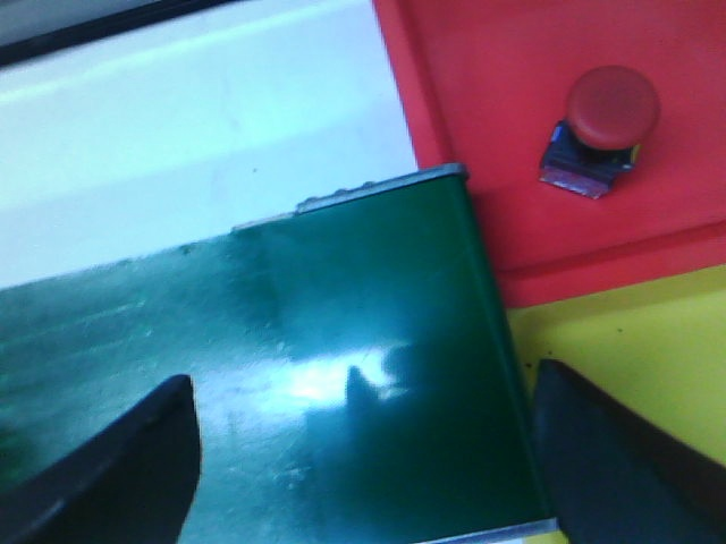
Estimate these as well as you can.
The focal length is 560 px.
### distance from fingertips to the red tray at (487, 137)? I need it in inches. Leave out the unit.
9.7

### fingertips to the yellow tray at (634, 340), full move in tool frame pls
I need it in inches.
5.6 right, 2.9 down, 6.6 forward

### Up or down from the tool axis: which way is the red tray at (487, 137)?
up

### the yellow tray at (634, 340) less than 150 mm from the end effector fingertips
Nope

